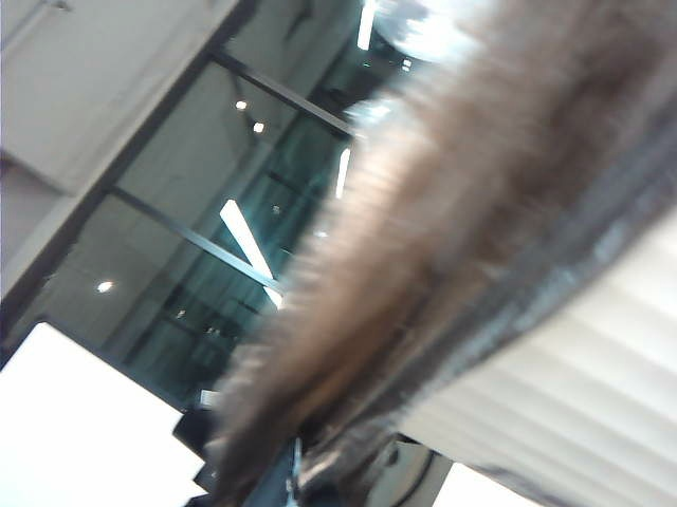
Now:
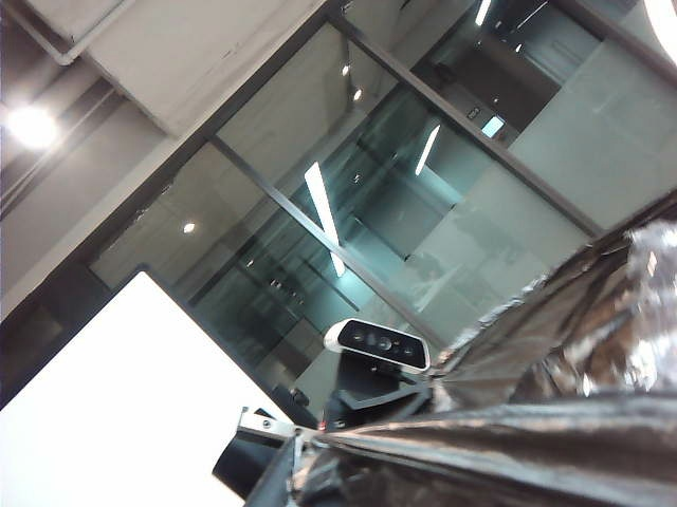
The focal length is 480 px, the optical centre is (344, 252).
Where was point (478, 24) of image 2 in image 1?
[362, 48]
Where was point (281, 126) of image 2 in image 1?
[187, 168]
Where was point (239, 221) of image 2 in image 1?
[160, 271]
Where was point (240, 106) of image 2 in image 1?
[139, 154]
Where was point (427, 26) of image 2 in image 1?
[314, 55]
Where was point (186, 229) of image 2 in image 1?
[102, 289]
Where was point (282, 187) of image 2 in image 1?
[200, 229]
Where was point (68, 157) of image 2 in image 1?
out of view
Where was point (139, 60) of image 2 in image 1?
[20, 121]
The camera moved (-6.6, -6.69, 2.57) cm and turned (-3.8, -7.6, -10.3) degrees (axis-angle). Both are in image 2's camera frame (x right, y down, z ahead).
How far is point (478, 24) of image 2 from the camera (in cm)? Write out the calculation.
Match in image 1: (362, 48)
Lens distortion: small
Without the rotation = (362, 48) rotated by (3.8, 7.6, 10.3) degrees = (469, 18)
Shift in x = 469 - 478 = -9 px, too small to triangulate
Estimated depth ≈ 331.4 cm
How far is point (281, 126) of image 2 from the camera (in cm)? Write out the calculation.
Match in image 1: (187, 168)
Lens distortion: small
Without the rotation = (187, 168) rotated by (3.8, 7.6, 10.3) degrees = (273, 117)
Shift in y = 117 - 126 = -9 px, too small to triangulate
Estimated depth ≈ 332.9 cm
